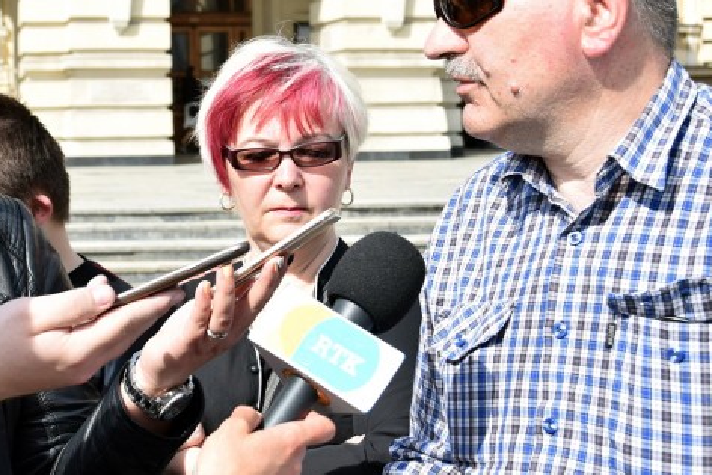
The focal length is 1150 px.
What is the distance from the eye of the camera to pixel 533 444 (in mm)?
2084

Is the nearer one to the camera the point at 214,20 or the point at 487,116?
the point at 487,116

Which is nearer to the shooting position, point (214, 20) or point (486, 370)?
point (486, 370)

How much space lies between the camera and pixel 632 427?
78.2 inches

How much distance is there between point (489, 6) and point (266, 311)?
732mm

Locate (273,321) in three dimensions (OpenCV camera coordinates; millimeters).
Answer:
(-133, 136, 1864)

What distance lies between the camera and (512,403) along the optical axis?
213cm

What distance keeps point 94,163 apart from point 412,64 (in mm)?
5215

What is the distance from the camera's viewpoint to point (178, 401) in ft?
7.11

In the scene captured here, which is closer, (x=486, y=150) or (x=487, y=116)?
(x=487, y=116)

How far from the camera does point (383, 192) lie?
12.2 meters

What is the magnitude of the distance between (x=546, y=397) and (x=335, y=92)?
1299 mm

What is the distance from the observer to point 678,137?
211 centimetres

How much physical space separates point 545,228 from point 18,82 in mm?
16876

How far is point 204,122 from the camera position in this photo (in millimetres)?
3173

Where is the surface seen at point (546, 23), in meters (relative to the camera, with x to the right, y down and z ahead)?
(0.35, -0.39, 2.13)

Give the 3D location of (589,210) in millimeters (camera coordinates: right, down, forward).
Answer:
(422, -51, 2145)

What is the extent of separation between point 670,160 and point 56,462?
4.35 ft

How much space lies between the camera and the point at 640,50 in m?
2.18

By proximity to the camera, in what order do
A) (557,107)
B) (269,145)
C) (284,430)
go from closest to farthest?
1. (284,430)
2. (557,107)
3. (269,145)

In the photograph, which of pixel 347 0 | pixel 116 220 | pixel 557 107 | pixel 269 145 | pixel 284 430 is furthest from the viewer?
pixel 347 0

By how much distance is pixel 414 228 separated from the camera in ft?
35.3

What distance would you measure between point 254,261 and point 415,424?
1.99 feet
